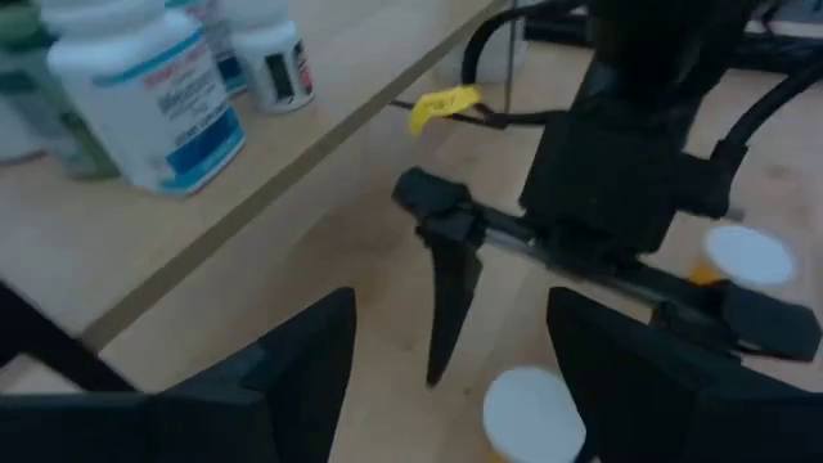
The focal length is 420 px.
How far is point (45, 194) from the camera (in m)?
0.187
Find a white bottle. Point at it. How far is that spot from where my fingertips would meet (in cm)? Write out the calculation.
Where the fingertips would meet: pixel (453, 309), depth ≈ 11.0 cm
White bottle: pixel (133, 66), depth ≈ 14.3 cm
Ahead = object depth - fingertip depth = 14.3 - 11.0 = 3.3 cm
Right of the fingertips ≈ -10.8 cm
Down from the fingertips ≈ -7.8 cm
Total distance = sqrt(ahead^2 + right^2 + down^2) = sqrt(3.3^2 + (-10.8)^2 + (-7.8)^2) = 13.7 cm
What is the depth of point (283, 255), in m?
0.353
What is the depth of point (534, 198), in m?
0.171
